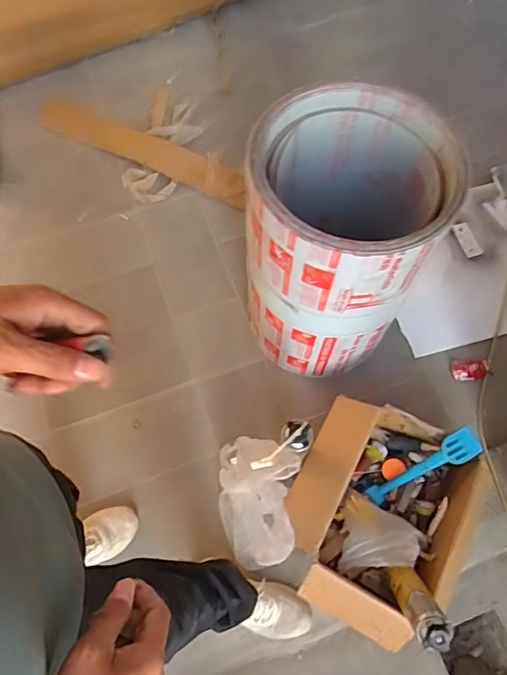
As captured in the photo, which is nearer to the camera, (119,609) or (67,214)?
(119,609)

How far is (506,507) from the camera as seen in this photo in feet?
4.13

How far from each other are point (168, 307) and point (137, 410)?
0.32 m

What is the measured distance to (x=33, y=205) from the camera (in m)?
1.67

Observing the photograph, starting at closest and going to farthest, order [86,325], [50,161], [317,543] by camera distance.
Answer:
[86,325], [317,543], [50,161]

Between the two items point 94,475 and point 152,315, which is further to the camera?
point 152,315

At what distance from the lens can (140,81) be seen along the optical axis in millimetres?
1790

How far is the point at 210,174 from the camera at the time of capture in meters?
1.63

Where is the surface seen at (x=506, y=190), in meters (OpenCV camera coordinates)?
(0.801, -0.464, 1.615)

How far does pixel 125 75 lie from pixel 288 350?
1.20 metres

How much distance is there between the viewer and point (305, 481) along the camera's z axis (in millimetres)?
1198

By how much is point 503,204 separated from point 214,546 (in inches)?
51.49

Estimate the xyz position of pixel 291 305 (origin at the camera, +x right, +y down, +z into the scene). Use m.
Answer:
(0.077, -0.066, 1.057)

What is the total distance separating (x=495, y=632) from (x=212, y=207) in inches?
54.02

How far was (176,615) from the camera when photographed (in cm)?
77.0

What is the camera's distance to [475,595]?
4.093 ft

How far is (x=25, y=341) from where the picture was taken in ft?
1.11

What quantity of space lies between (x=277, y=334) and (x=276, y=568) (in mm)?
532

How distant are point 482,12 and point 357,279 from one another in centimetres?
144.2

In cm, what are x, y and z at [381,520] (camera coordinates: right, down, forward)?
(28.5, 40.8, 116.3)

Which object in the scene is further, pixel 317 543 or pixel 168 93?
pixel 168 93

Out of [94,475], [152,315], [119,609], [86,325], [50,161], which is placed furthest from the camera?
[50,161]

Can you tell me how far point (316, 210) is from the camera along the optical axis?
1.16 meters
